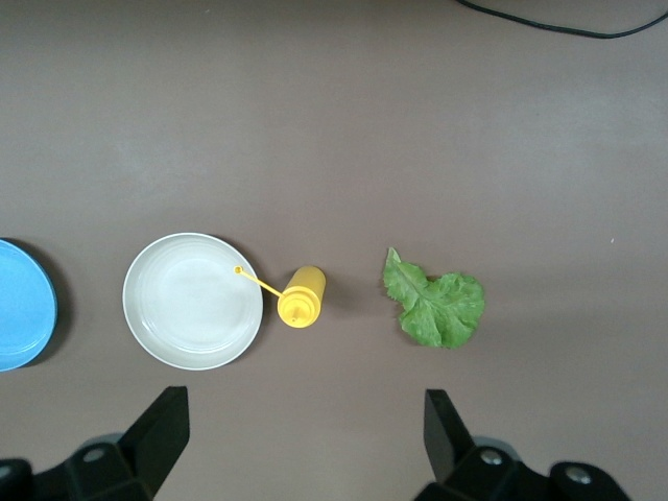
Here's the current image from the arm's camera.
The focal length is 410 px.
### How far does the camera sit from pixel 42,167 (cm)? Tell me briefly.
56.7 centimeters, roughly.

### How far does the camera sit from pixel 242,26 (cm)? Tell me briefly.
53.7 centimeters, roughly.

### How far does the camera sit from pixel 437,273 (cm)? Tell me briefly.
57.8 centimeters, roughly.

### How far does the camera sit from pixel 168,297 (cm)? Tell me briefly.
58.3 centimeters, roughly.

